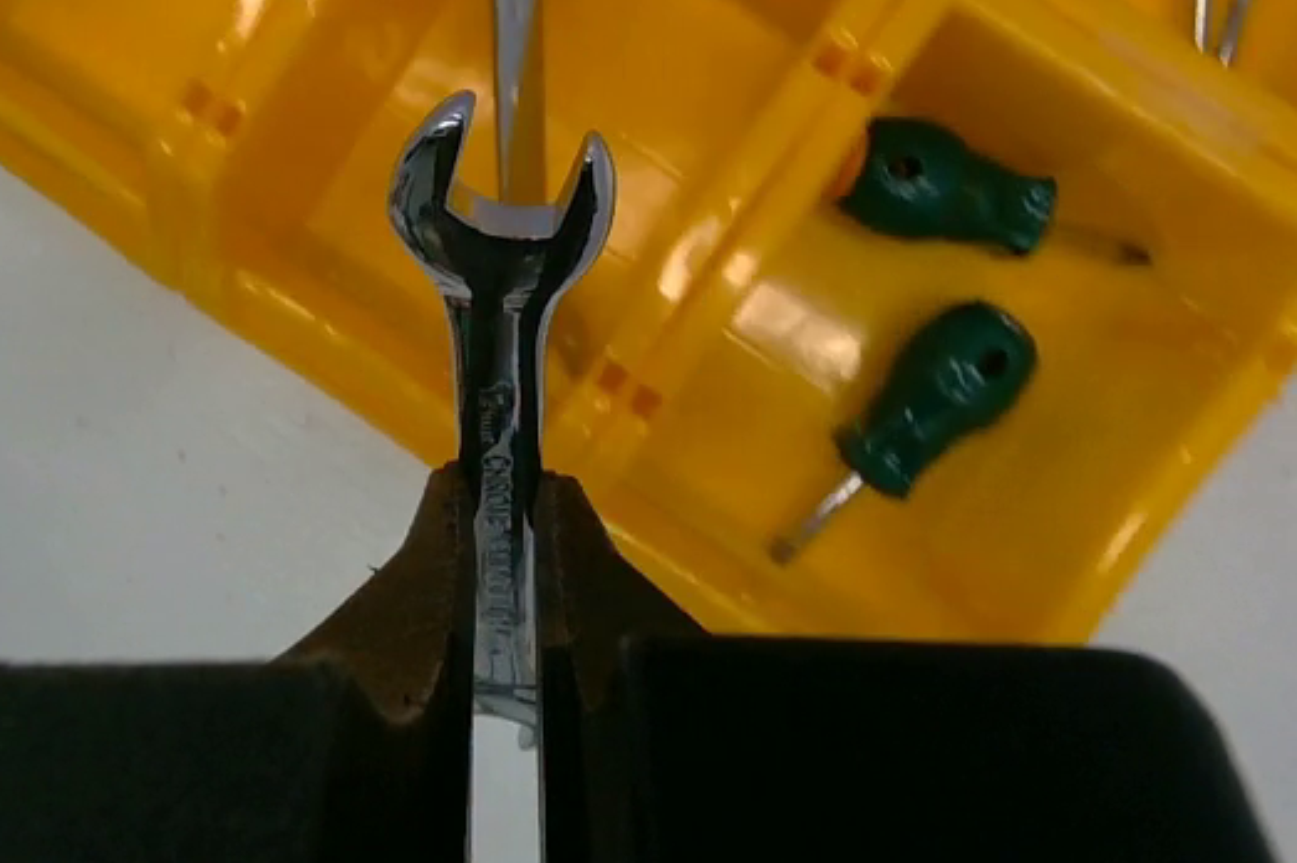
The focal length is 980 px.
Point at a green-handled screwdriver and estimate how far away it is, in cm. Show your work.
Pixel: (963, 370)
Edge pixels: (774, 559), (1013, 320)
Apparent size = √((1013 - 774)² + (559 - 320)²) = 338 px
True size ≈ 9.7 cm
Distance from the camera = focal length · true size / apparent size = 980 · 9.7 / 338 = 28.1 cm
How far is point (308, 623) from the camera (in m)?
0.322
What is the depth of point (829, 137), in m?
0.220
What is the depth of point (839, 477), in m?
0.296
